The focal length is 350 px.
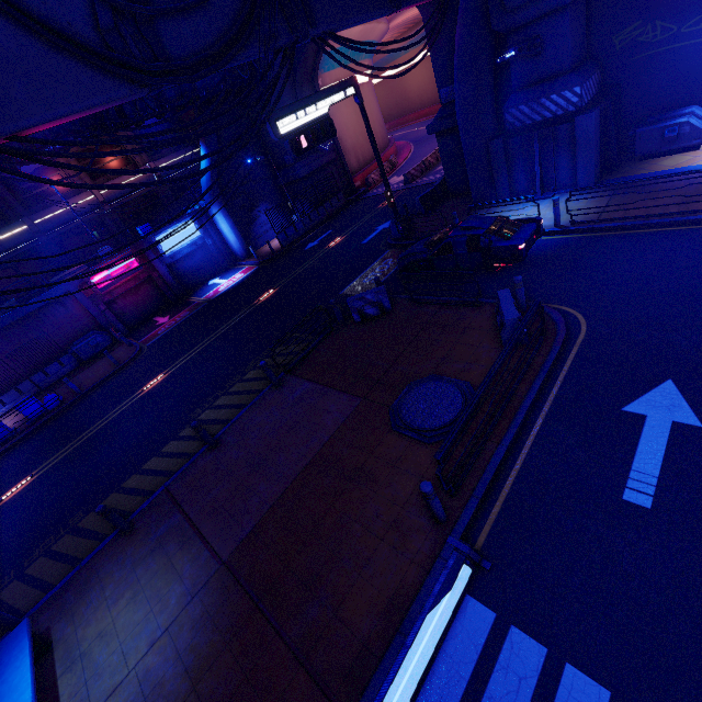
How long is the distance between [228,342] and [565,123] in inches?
671

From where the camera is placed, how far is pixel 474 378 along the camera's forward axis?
8.76 meters

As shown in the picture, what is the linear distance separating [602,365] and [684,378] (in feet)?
4.43

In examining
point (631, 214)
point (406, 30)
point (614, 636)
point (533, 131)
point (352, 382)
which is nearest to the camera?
point (614, 636)

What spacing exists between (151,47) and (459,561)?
12.0 meters

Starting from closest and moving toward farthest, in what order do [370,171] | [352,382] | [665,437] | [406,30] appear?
[665,437] < [352,382] < [370,171] < [406,30]

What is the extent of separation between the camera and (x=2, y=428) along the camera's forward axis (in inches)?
700

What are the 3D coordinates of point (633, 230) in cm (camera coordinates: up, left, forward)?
(388, -913, 1134)

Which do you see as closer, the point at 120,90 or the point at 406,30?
the point at 120,90

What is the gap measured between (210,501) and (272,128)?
497 inches

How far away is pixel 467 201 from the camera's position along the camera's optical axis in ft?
62.3

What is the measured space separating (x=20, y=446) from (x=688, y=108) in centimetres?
3223

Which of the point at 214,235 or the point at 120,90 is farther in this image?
the point at 214,235

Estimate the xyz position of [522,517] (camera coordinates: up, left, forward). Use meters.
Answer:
(-2.88, -2.98, 6.09)

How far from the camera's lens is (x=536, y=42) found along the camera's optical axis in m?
13.1

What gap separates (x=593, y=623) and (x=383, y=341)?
27.1 feet

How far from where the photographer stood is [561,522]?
5.80m

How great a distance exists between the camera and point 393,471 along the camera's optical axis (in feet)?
24.9

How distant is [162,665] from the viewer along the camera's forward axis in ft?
20.7

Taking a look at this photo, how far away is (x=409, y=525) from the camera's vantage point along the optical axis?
21.4 ft

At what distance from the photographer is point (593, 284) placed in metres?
10.1

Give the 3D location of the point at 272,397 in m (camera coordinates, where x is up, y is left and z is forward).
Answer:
(-1.54, 2.59, 11.60)

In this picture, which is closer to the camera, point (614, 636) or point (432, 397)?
point (614, 636)
